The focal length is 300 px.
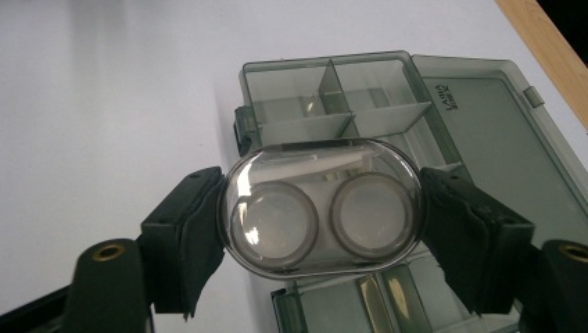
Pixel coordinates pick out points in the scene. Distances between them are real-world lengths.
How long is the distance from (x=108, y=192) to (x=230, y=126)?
9.3 cm

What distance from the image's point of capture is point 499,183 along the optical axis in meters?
0.239

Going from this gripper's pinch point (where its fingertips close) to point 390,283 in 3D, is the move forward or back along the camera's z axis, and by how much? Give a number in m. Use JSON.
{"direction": "forward", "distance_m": 0.067}

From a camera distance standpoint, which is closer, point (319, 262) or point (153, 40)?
point (319, 262)

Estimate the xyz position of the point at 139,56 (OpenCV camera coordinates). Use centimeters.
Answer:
(-12.4, -8.9, 24.1)

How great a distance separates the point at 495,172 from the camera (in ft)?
0.793

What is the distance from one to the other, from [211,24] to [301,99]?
0.356ft

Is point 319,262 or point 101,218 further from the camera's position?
point 101,218

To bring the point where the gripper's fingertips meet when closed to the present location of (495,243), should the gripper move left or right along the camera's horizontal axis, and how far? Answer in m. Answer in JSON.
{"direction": "right", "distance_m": 0.033}

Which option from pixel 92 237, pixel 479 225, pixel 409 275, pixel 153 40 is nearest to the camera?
pixel 479 225

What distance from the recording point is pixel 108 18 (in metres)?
0.250

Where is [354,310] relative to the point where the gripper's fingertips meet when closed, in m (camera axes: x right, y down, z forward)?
(0.030, 0.084, 0.078)

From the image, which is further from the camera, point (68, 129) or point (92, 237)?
point (68, 129)

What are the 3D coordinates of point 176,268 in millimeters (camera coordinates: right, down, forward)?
(-24, 21, 63)

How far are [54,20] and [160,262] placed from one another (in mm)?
279

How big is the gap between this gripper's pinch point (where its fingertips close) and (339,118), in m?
0.097

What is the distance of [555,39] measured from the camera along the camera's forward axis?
1.209 ft

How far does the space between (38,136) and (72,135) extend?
0.021 metres

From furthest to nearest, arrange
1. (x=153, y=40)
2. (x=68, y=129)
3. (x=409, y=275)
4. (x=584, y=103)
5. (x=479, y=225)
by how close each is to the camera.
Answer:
(x=584, y=103) → (x=153, y=40) → (x=68, y=129) → (x=409, y=275) → (x=479, y=225)

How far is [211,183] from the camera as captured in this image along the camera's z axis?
0.082 meters

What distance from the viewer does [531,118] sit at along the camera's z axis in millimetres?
274

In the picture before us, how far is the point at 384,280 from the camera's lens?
0.649 feet

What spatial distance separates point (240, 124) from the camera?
0.198m

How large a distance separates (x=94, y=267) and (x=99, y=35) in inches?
10.00

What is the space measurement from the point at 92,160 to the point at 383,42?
269mm

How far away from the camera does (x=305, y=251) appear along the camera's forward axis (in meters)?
0.075

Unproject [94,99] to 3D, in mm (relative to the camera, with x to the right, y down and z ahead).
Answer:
(-146, -49, 220)
